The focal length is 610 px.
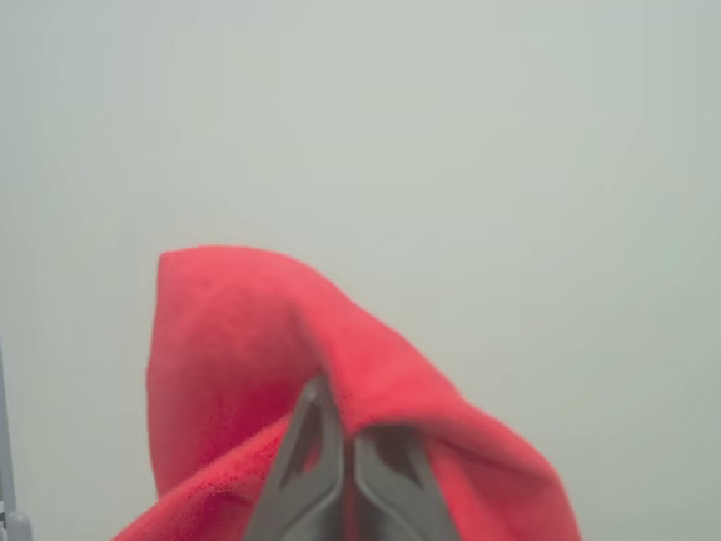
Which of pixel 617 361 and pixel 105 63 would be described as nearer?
pixel 617 361

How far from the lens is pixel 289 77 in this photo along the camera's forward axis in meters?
0.59

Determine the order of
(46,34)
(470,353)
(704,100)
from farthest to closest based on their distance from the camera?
1. (46,34)
2. (470,353)
3. (704,100)

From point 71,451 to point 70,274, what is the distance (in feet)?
0.74

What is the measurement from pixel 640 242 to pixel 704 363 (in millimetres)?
117

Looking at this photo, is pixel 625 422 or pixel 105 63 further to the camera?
pixel 105 63

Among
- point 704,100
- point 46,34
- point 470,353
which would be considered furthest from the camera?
point 46,34

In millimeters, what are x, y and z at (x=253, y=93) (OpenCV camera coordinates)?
(-102, -166, 607)

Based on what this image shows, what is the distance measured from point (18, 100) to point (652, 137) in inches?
25.16

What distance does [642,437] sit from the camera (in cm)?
53.8

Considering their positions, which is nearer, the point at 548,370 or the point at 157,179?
the point at 548,370

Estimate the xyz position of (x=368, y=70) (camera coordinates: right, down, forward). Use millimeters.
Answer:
(7, -175, 571)

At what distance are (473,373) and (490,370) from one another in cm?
1.6

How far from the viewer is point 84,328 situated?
2.327 ft

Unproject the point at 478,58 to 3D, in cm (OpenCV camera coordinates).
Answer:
(9.9, -17.7, 54.2)

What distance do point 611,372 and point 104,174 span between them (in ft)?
1.79

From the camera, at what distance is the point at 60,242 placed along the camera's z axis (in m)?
0.70

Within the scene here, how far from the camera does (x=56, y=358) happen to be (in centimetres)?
72.9

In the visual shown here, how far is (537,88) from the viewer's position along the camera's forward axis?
1.742ft

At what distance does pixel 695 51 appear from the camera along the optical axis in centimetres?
49.3

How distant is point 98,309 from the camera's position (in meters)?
0.70

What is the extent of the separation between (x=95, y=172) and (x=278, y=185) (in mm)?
214

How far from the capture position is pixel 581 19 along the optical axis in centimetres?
51.5
